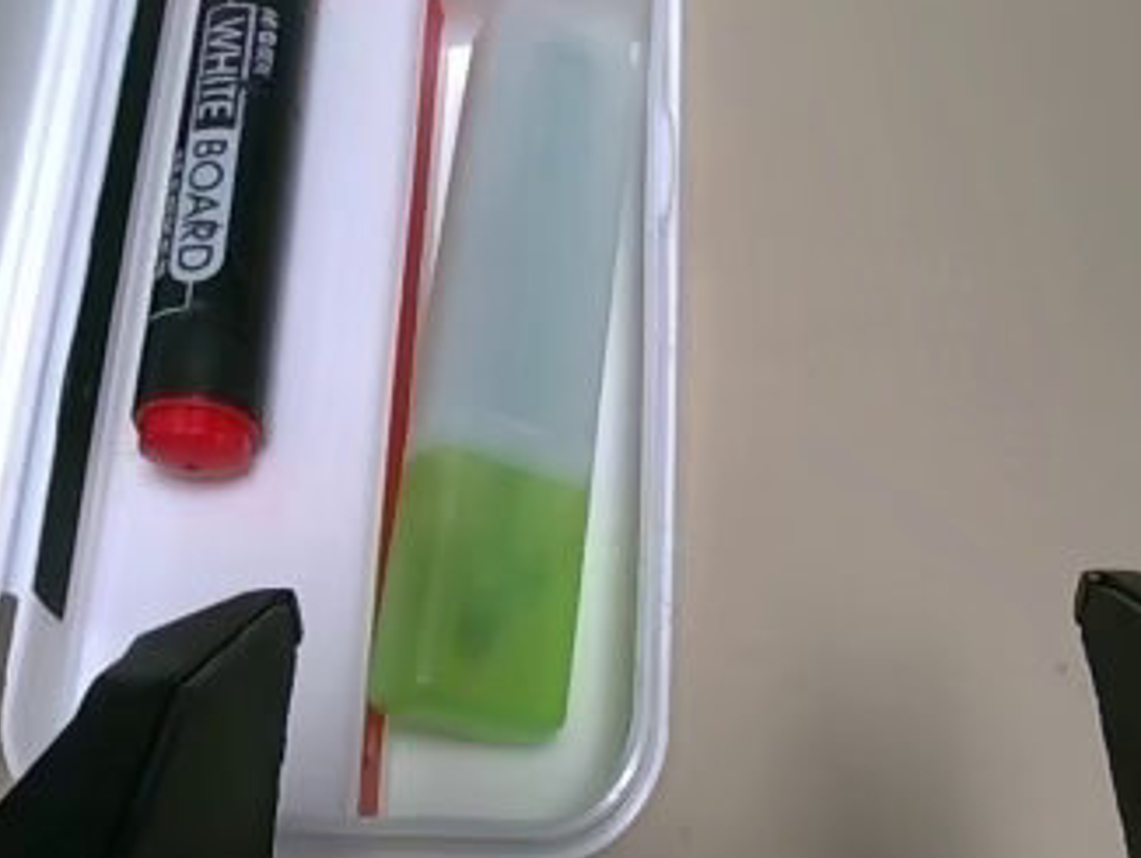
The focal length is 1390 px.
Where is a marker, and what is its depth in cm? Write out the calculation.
Pixel: (201, 400)
Edges: (183, 125), (294, 139)
Apparent size = sqrt((294 - 183)^2 + (139 - 125)^2) = 112 px
Actual size ≈ 1.6 cm
Distance from the camera = focal length * actual size / apparent size = 1390 * 1.6 / 112 = 19.9 cm
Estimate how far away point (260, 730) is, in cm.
11.6
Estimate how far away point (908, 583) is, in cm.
19.6
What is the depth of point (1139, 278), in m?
0.21
